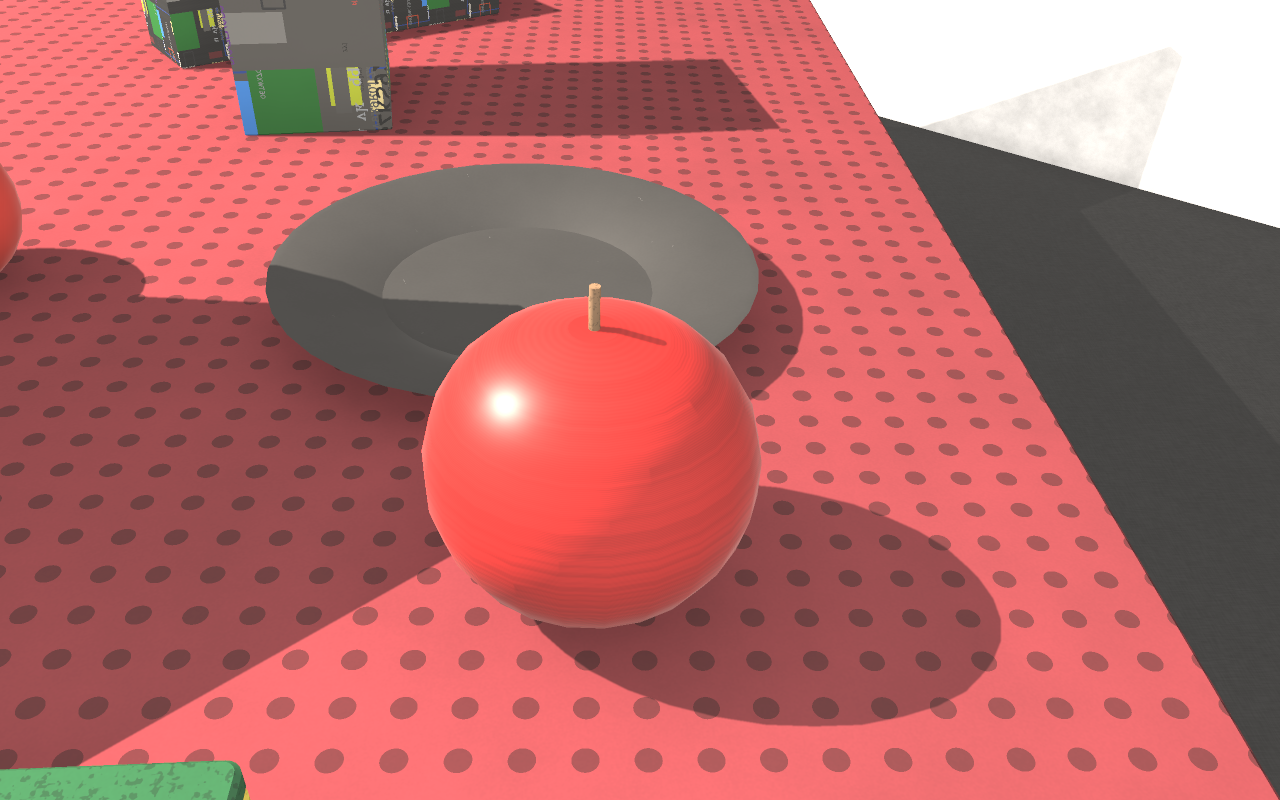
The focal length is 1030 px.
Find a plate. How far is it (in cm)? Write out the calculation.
Pixel: (494, 259)
Endpoints: (271, 312), (736, 229)
Span in the image = √((736 − 271)² + (312 − 229)²) = 472 px
Actual span ≈ 16.7 cm
Depth = focal length × actual span ÷ span in the image = 1030 × 16.7 ÷ 472 = 36.4 cm
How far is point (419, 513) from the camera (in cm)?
27.5
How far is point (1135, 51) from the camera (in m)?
2.05
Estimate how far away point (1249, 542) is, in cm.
128.5
